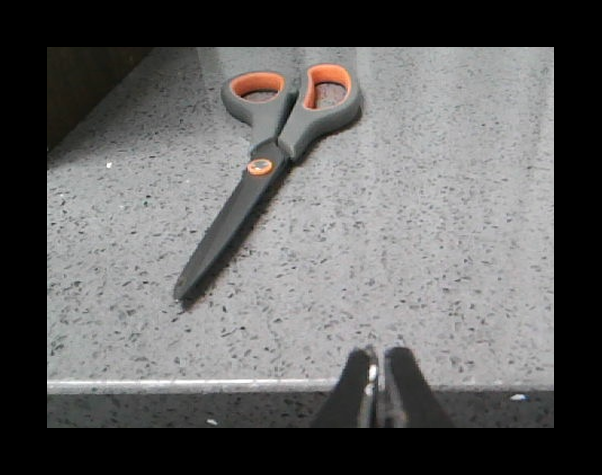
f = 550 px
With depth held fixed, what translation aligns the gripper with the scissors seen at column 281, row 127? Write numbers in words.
five centimetres left; three centimetres up
